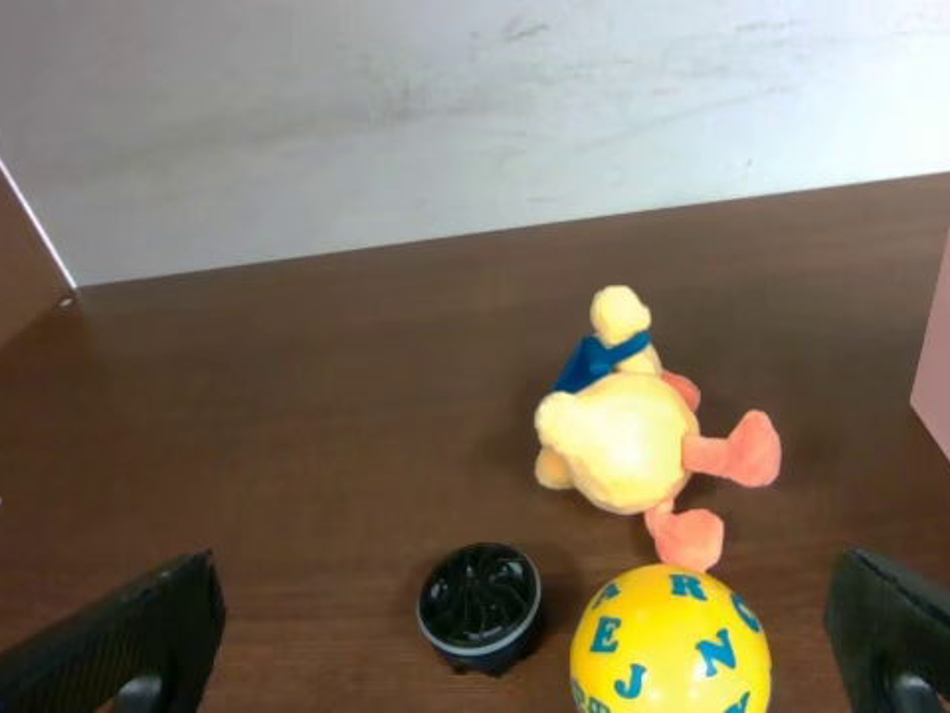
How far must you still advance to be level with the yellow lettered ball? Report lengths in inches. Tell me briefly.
Approx. 2.9 inches.
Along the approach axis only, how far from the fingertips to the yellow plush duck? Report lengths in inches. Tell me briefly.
6.6 inches in the pointing direction.
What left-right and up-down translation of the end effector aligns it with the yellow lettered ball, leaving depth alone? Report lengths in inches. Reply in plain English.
1.8 inches to the right and 4.0 inches down, then it's aligned.
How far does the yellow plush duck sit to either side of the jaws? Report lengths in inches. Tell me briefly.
Best guess: 1.7 inches to the right.
